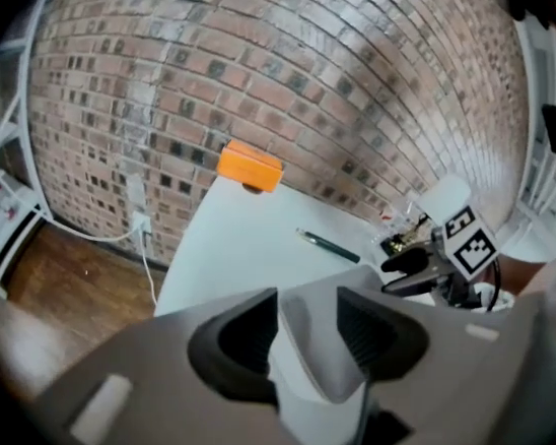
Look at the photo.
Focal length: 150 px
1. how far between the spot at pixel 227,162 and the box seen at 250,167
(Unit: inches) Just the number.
2.1
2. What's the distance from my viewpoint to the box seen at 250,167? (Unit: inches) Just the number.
14.2
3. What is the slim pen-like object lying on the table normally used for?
If it is a pen or marker, as it looks, it is normally used for writing or drawing.
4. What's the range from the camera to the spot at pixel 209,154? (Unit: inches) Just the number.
16.6
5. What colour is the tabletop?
The tabletop is white.
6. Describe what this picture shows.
A wide-angle view past dark gripper fingers shows a table with a small block-shaped item and a pen-like object on it, beside a brick wall, with another device carrying black-and-white square markers on the right.
